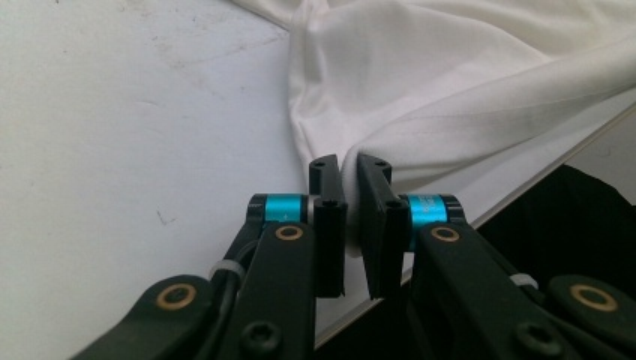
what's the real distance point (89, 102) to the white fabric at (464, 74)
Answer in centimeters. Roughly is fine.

About 19 centimeters.

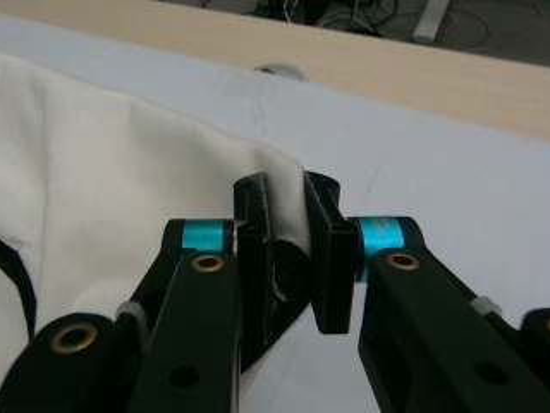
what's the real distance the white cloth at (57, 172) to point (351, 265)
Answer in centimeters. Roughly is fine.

About 13 centimeters.

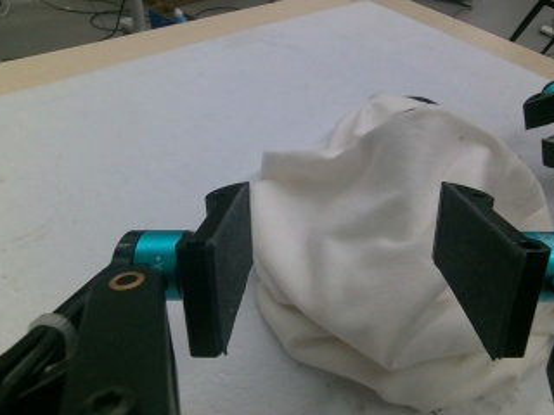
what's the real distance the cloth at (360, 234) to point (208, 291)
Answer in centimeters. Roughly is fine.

About 10 centimeters.

